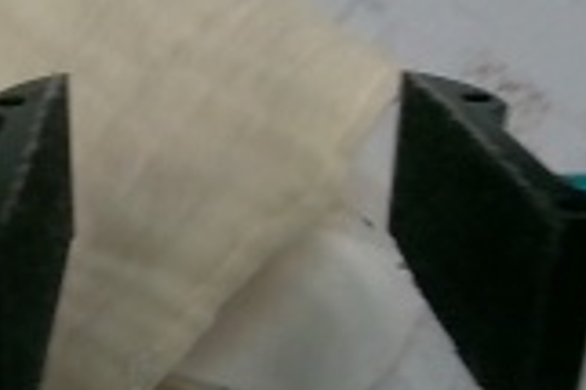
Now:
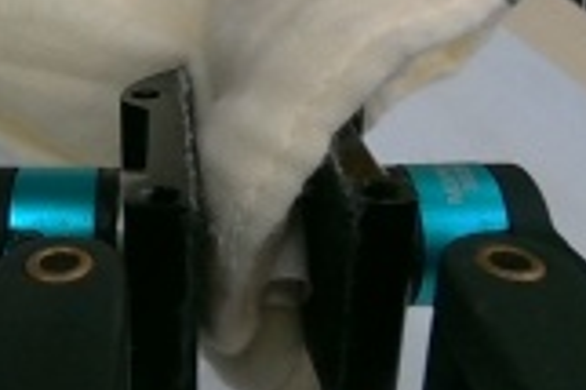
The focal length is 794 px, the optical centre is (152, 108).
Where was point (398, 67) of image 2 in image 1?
moved
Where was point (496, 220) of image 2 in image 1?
on the gripper
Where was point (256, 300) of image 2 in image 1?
moved
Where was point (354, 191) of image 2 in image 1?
on the gripper
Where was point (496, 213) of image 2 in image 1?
on the gripper
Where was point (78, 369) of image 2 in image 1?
on the gripper
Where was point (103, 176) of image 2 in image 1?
on the gripper
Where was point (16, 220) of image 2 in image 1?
on the gripper
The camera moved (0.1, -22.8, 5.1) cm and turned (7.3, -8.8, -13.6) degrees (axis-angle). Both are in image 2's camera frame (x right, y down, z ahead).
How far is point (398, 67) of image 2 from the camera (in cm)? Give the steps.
Match in image 1: it moved, so can't triangulate
Depth by eye ≈ 9.1 cm
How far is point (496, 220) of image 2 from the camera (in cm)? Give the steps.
Match in image 1: it moves with the camera, so can't triangulate
Depth by eye ≈ 7.7 cm
